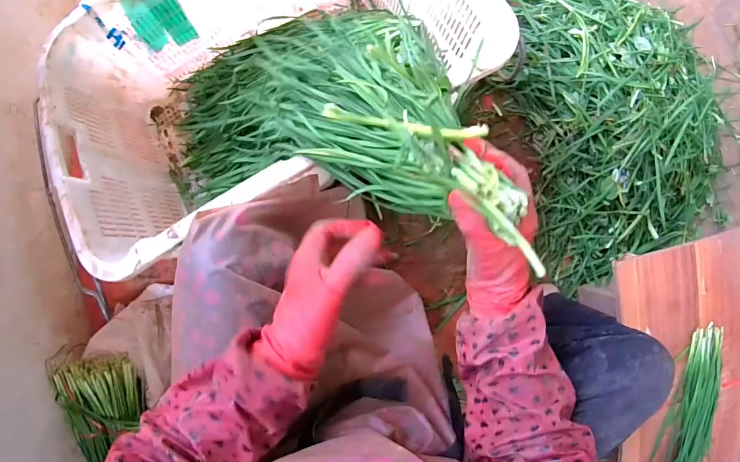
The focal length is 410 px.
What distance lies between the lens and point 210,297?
38.8 cm

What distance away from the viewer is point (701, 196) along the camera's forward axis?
2.494 feet

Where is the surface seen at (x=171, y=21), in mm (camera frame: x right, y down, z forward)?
(-394, -399, 644)

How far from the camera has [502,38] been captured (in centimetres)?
46.7

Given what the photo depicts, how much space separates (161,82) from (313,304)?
74.0 centimetres

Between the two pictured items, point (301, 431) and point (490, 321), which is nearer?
point (490, 321)

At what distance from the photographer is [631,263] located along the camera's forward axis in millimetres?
519

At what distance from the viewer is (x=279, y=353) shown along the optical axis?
310 millimetres

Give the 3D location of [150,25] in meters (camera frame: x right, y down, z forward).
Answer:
(-0.426, -0.382, 0.618)

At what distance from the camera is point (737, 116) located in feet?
2.60

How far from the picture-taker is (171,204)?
0.76m

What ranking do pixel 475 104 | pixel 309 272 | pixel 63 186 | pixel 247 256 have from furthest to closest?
pixel 475 104 > pixel 63 186 > pixel 247 256 > pixel 309 272

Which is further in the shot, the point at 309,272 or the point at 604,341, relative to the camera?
the point at 604,341

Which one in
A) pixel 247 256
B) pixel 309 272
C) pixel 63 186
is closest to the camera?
pixel 309 272

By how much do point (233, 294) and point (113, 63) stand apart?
0.61 meters

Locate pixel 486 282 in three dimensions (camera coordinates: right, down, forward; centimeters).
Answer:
(10.2, 4.6, 34.6)

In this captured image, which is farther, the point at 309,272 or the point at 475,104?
the point at 475,104

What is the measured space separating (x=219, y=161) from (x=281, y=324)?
55.8 cm

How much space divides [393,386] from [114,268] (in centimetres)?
40.3

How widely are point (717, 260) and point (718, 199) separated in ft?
1.56

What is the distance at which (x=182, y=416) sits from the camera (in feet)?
0.98

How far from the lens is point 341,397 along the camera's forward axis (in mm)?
462

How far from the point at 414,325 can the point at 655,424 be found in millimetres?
466
